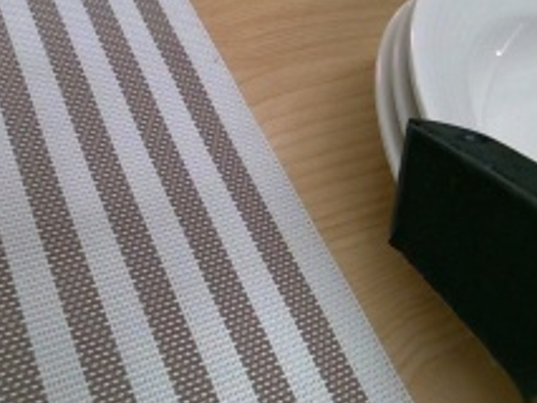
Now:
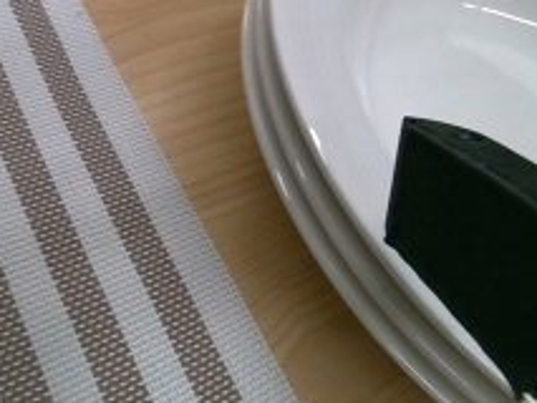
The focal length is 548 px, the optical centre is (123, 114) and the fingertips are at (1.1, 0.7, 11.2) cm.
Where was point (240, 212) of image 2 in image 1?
[364, 246]
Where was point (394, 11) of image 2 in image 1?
[509, 75]
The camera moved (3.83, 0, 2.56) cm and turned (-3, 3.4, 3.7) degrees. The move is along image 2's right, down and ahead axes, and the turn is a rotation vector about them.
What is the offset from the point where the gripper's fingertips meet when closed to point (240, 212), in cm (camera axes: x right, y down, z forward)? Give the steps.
Match in image 1: (364, 246)
Lens distortion: small
Without the rotation = (364, 246) rotated by (3, -3.4, -3.7) degrees = (331, 199)
Disparity in x = 331 - 240 = 91 px
Pixels from centre = 331 - 123 = 208 px
Depth = (focal length * move right - pixels from centre * move ahead) / disparity = (548 * 3.83 - 208 * 2.56) / 91 = (2098.84 - 532.48) / 91 = 1566.36 / 91 = 17.2 cm
Right of the camera = (x - centre x) * depth / focal length = (240 - 123) * 17.2 / 548 = 3.7 cm
Down from the camera = (y - centre y) * depth / focal length = (212 - 114) * 17.2 / 548 = 3.1 cm
Offset = (right, down, depth) - fingertips = (3.7, 3.1, 17.2) - (1.1, 0.7, 11.2) = (2.6, 2.4, 6.0) cm
Between the fingers? no
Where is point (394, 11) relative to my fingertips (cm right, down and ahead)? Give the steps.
Match in image 1: (509, 75)
Lens distortion: small
Without the rotation = (509, 75) rotated by (3, -3.4, -3.7) degrees = (460, 25)
Disparity in x = 460 - 394 = 66 px
Pixels from centre = 460 - 123 = 337 px
Depth = (focal length * move right - pixels from centre * move ahead) / disparity = (548 * 3.83 - 337 * 2.56) / 66 = (2098.84 - 862.72) / 66 = 1236.12 / 66 = 18.7 cm
Right of the camera = (x - centre x) * depth / focal length = (394 - 123) * 18.7 / 548 = 9.2 cm
Down from the camera = (y - centre y) * depth / focal length = (11 - 114) * 18.7 / 548 = -3.5 cm
Offset = (right, down, depth) - fingertips = (9.2, -3.5, 18.7) - (1.1, 0.7, 11.2) = (8.1, -4.2, 7.5) cm
Between the fingers? no
